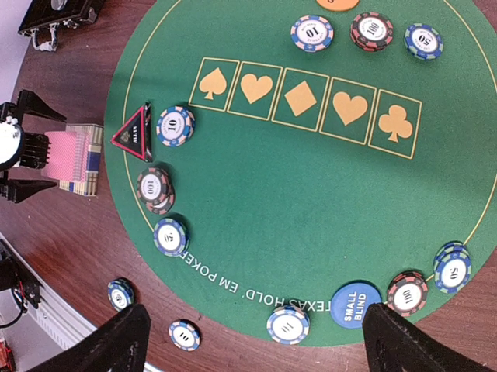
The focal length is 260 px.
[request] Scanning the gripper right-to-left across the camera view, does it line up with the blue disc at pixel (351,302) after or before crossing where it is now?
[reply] before
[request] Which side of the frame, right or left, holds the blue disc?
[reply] right
